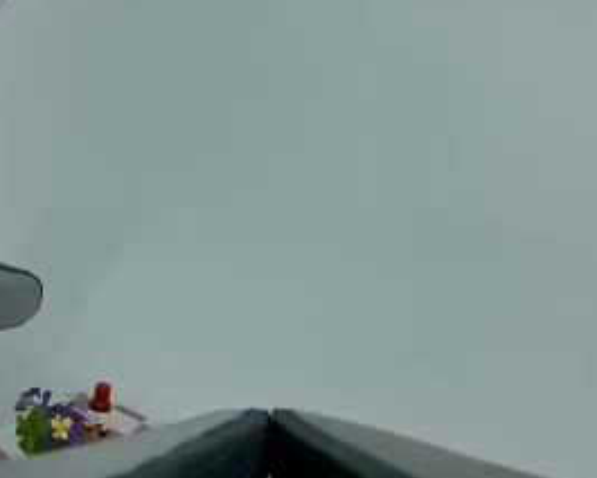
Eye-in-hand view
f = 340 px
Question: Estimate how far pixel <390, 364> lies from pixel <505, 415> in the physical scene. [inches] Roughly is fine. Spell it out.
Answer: Eleven inches

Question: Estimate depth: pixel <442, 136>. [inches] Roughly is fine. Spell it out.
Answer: Twenty-eight inches

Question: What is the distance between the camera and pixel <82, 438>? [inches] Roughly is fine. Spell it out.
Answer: Fourteen inches

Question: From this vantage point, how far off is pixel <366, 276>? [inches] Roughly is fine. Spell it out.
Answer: Twenty-seven inches

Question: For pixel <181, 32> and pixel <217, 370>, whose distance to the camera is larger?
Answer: Pixel <181, 32>

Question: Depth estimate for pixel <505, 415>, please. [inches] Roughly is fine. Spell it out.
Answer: Twenty-four inches

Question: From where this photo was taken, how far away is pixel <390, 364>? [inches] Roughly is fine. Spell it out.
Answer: Twenty-five inches

